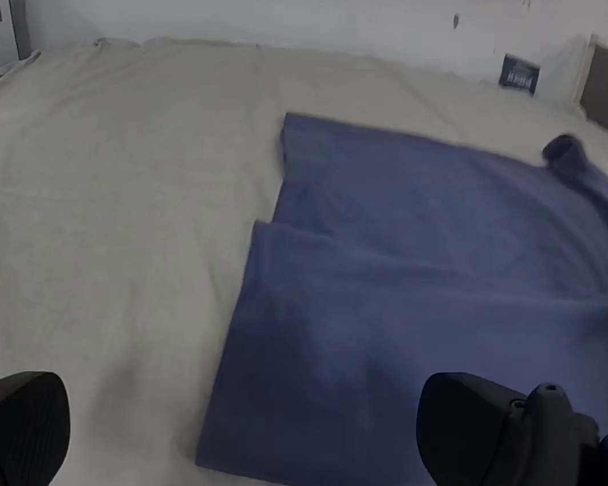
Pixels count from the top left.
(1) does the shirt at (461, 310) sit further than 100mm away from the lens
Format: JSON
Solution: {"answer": true}
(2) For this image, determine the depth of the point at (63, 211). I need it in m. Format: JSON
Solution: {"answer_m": 0.215}
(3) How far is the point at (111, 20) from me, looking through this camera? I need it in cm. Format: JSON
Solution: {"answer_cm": 82.8}
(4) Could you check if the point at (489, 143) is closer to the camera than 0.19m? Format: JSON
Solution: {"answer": false}
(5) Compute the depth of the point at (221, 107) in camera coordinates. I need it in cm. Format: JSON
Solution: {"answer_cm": 39.2}
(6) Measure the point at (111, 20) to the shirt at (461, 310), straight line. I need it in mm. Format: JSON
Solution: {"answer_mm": 1291}
